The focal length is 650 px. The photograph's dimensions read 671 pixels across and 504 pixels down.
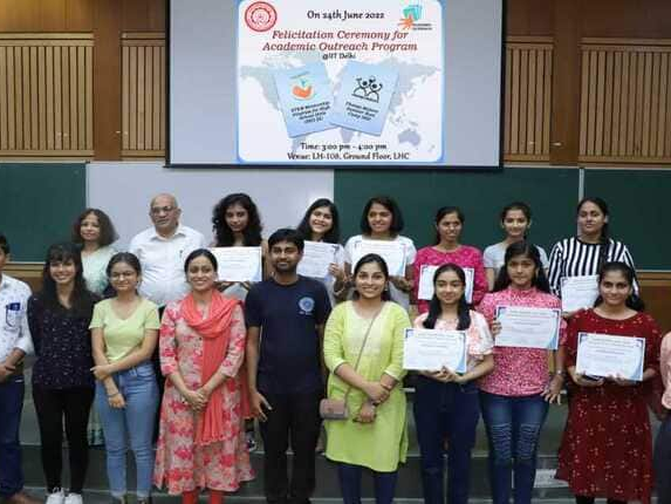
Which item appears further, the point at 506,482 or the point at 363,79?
the point at 363,79

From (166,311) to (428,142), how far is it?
3.48 metres

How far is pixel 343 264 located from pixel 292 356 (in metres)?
0.84

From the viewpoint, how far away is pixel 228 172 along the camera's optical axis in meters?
6.18

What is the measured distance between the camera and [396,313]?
339 cm

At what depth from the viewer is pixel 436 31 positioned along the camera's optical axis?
6.07m

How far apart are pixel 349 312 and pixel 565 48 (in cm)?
428

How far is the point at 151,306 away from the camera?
359 centimetres

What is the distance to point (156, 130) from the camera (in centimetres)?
627

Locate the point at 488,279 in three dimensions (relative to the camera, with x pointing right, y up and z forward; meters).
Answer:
(0.99, -0.18, 4.23)

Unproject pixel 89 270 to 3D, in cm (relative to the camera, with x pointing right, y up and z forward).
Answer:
(-152, -11, 392)

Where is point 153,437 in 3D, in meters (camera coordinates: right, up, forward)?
(-1.08, -1.10, 3.77)

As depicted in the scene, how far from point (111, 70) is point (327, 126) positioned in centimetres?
220

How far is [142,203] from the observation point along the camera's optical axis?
6.23 m

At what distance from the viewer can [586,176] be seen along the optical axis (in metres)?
6.42

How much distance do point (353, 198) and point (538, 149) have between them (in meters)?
1.86

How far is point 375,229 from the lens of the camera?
4.09 m

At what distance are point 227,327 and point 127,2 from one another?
4183 mm

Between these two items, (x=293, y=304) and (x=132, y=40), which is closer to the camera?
(x=293, y=304)

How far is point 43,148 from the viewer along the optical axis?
6295mm

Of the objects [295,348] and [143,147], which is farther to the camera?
[143,147]
